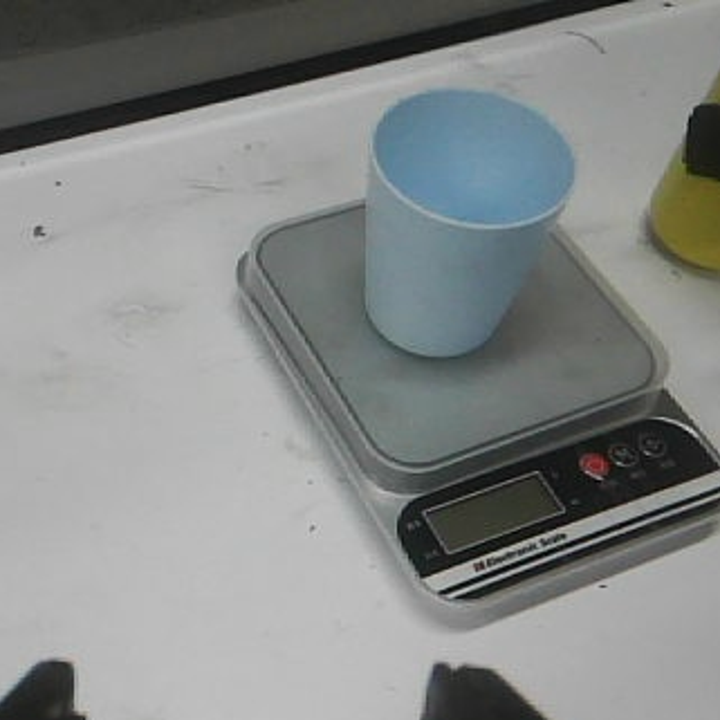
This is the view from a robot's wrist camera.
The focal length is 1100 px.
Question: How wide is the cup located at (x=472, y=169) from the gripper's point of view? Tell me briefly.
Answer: Probably around 2.6 inches.

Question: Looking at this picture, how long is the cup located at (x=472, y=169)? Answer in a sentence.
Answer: I make the cup located at (x=472, y=169) about 3.9 inches.

